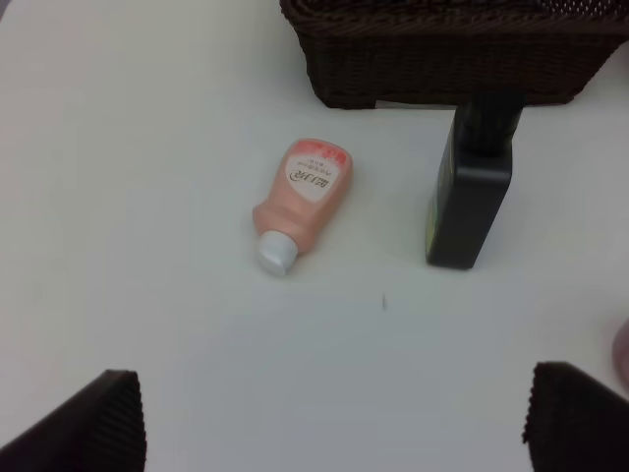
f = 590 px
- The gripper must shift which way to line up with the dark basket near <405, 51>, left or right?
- Looks like right.
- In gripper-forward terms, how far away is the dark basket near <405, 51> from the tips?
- 38.6 centimetres in the pointing direction.
